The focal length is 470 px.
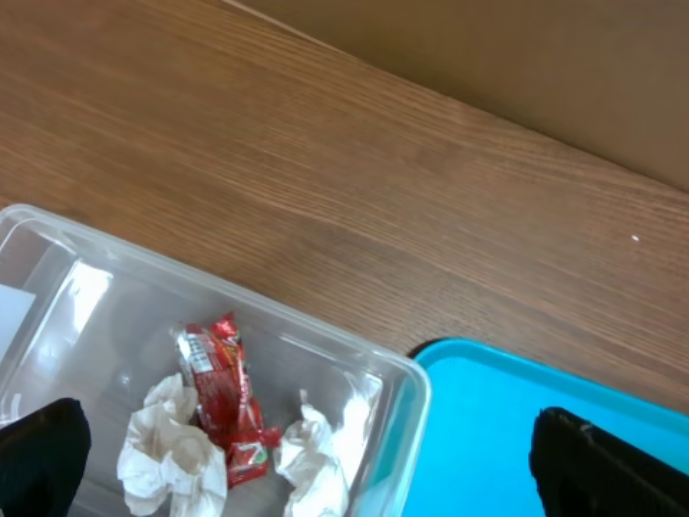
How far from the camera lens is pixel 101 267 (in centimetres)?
39.3

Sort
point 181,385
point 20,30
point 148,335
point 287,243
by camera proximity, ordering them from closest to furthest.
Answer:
1. point 181,385
2. point 148,335
3. point 287,243
4. point 20,30

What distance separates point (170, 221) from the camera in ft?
1.372

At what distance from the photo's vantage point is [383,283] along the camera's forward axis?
41.9 centimetres

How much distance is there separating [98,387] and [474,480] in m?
0.316

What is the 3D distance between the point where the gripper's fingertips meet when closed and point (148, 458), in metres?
0.253

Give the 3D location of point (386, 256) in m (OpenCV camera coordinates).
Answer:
(0.037, -0.002, 0.426)

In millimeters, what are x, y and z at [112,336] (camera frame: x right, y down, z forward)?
(-197, 66, 381)

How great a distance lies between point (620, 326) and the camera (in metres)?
0.425

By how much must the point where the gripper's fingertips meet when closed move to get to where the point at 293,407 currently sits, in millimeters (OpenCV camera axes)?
(-35, 88, 287)

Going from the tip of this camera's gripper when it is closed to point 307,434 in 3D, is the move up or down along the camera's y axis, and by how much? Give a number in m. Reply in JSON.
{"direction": "down", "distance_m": 0.092}

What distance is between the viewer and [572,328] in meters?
0.421

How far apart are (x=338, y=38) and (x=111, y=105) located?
0.236 meters

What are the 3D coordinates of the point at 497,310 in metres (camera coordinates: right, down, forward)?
(0.134, 0.046, 0.420)

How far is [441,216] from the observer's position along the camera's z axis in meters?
0.440

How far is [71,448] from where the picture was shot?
86 mm

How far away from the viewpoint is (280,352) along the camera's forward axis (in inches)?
15.43

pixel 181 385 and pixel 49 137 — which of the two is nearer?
pixel 181 385

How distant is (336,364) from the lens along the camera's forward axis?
39.2 centimetres

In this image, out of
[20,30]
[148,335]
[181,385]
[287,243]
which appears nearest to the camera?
[181,385]

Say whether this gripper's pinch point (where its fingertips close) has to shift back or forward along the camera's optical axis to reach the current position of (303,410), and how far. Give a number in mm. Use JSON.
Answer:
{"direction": "forward", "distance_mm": 238}

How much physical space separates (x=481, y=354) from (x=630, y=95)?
240 millimetres

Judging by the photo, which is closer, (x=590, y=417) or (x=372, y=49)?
(x=590, y=417)

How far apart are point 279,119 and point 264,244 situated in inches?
5.04

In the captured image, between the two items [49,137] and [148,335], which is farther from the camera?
[49,137]

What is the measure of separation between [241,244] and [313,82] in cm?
18.2

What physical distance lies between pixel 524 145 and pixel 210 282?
1.085 feet
